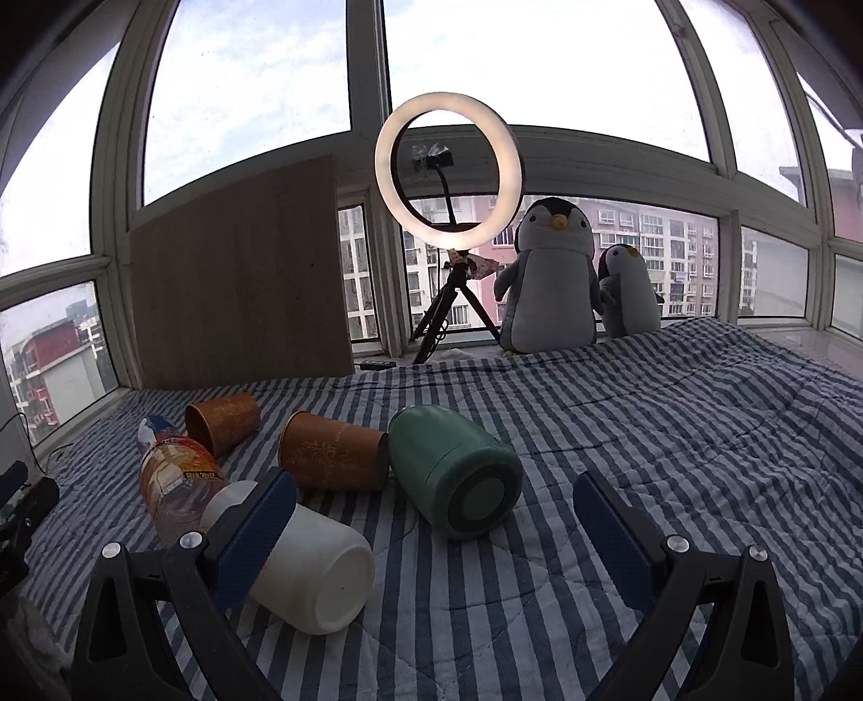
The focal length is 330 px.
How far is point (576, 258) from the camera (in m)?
0.511
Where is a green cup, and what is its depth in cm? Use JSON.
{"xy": [463, 480], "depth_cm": 19.4}
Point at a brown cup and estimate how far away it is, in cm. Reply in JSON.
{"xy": [328, 453], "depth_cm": 25.2}
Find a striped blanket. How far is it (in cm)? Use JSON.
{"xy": [684, 439], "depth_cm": 26.8}
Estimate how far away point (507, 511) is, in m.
0.223
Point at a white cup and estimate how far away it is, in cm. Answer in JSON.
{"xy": [316, 580], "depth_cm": 12.8}
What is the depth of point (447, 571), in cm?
18.9
